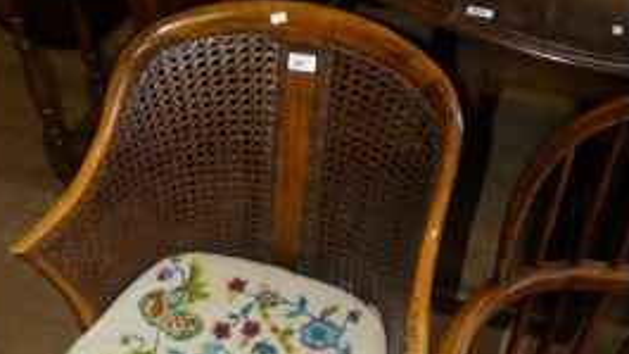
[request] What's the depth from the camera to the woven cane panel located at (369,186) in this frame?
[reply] 1.25 m
